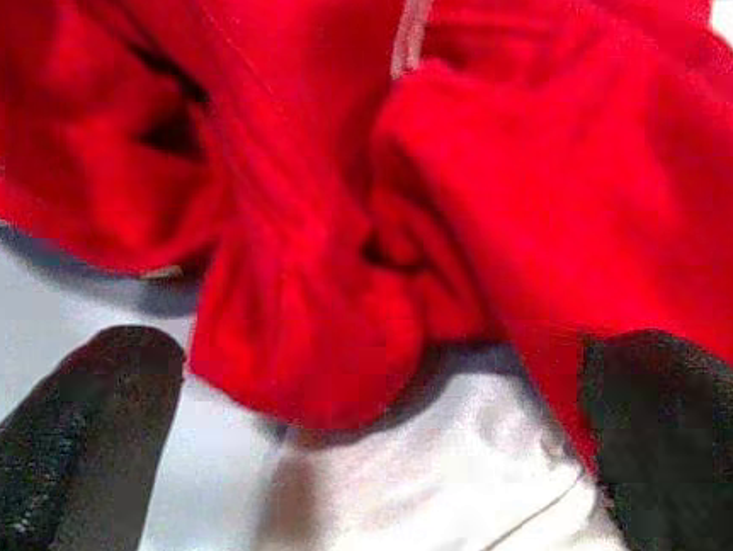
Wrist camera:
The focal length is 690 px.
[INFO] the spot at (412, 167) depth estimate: 6 in
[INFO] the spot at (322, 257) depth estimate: 5 in
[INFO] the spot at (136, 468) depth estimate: 3 in
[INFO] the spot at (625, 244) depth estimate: 6 in
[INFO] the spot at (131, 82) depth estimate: 7 in
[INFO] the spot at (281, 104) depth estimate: 6 in
